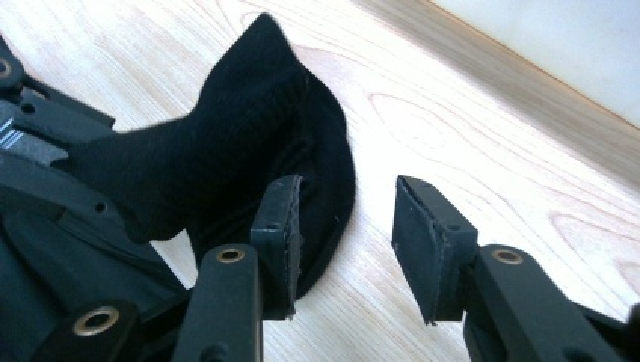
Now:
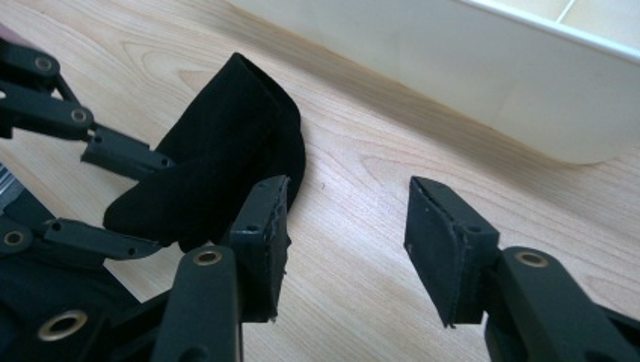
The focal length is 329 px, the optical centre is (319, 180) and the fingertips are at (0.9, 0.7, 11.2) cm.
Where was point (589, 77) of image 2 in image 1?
out of view
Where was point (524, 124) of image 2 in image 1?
out of view
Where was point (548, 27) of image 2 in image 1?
out of view
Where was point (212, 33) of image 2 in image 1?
[345, 3]
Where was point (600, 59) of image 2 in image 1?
out of view
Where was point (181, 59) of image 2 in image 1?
[295, 29]
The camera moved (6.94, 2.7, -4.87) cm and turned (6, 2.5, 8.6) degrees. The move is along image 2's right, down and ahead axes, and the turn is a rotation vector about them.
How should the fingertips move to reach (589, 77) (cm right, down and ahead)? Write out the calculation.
Same point in image 1: out of view, so can't triangulate
Estimated depth ≈ 11.8 cm
Right of the camera = (x - centre x) · depth / focal length = (589 - 319) · 11.8 / 329 = 9.7 cm
Down from the camera = (y - centre y) · depth / focal length = (77 - 180) · 11.8 / 329 = -3.7 cm
From the fingertips = (right, down, depth) - fingertips = (9.7, -3.7, 11.8) - (0.9, 0.7, 11.2) = (8.8, -4.4, 0.6) cm
Between the fingers? no
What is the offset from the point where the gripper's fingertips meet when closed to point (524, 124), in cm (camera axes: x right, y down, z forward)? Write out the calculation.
Same point in image 1: out of view, so can't triangulate
Estimated depth ≈ 15.9 cm
Right of the camera = (x - centre x) · depth / focal length = (524 - 319) · 15.9 / 329 = 9.9 cm
Down from the camera = (y - centre y) · depth / focal length = (124 - 180) · 15.9 / 329 = -2.7 cm
From the fingertips = (right, down, depth) - fingertips = (9.9, -2.7, 15.9) - (0.9, 0.7, 11.2) = (9.0, -3.4, 4.7) cm
Between the fingers? no
